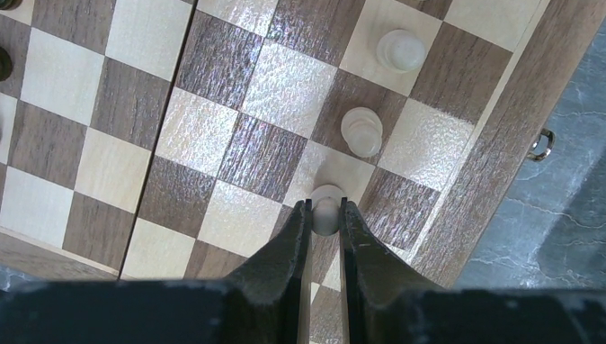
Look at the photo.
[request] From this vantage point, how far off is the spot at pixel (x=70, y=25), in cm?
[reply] Its depth is about 15.5 centimeters.
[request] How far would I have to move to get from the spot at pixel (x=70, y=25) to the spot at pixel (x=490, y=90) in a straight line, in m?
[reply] Around 0.165 meters, point to point.
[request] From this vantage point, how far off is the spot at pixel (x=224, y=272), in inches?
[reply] Depth: 7.1 inches.
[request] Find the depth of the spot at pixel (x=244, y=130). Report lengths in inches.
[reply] Maybe 6.3 inches.
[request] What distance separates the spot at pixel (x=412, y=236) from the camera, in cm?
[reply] Its depth is about 16.7 centimeters.
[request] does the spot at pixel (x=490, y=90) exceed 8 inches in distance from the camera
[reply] no
